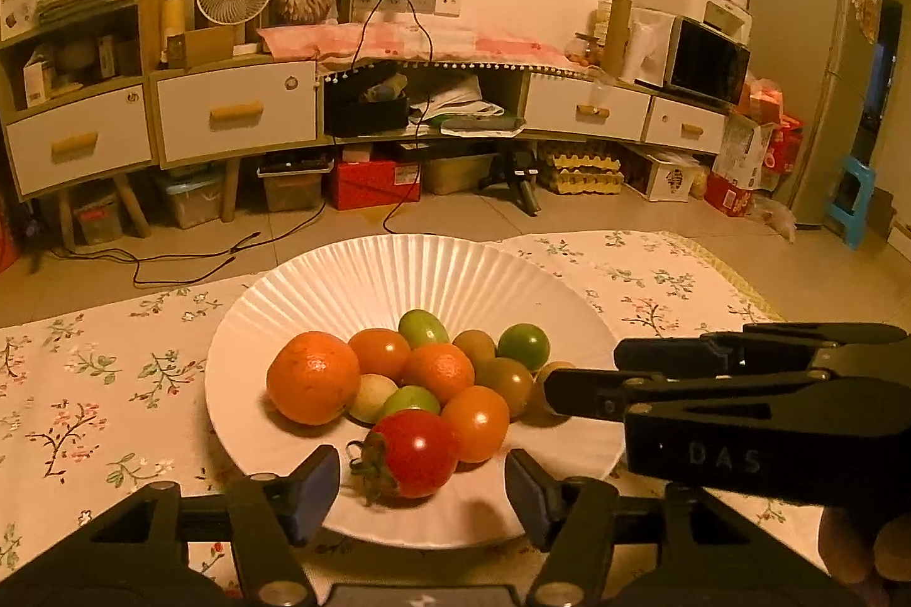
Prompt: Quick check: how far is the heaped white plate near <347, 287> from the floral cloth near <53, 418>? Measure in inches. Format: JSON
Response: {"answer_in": 8}

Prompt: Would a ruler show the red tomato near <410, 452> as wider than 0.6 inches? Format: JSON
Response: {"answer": true}

